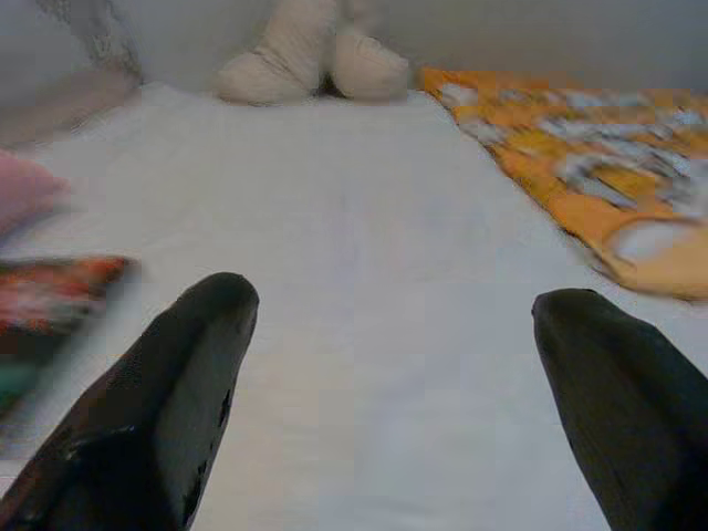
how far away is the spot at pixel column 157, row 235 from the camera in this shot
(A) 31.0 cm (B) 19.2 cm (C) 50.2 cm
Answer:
(C)
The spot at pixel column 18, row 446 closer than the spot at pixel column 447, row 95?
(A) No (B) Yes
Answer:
(B)
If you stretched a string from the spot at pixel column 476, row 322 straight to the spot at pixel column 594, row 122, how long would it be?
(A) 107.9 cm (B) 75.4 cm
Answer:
(B)
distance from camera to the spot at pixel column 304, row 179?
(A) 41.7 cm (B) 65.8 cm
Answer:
(B)
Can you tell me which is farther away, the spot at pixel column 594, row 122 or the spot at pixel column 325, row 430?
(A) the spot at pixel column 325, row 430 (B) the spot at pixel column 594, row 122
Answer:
(B)
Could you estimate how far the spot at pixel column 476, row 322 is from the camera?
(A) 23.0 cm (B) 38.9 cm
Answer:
(B)
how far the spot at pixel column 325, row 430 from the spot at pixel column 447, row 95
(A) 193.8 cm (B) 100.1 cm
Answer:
(B)
